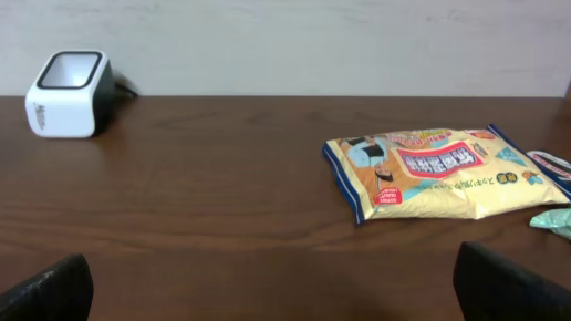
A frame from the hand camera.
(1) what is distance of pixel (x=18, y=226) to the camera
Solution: 32.9 cm
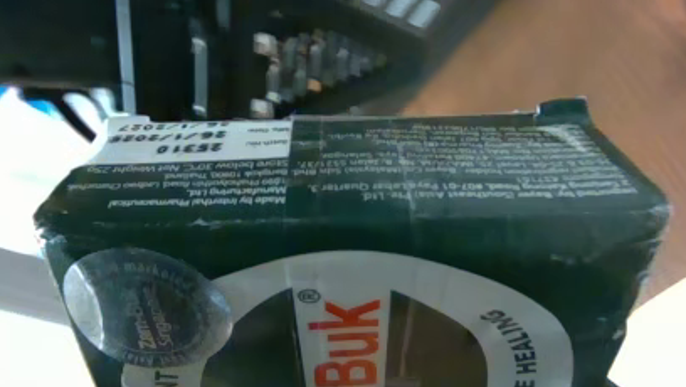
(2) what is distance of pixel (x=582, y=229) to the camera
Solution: 5.8 cm
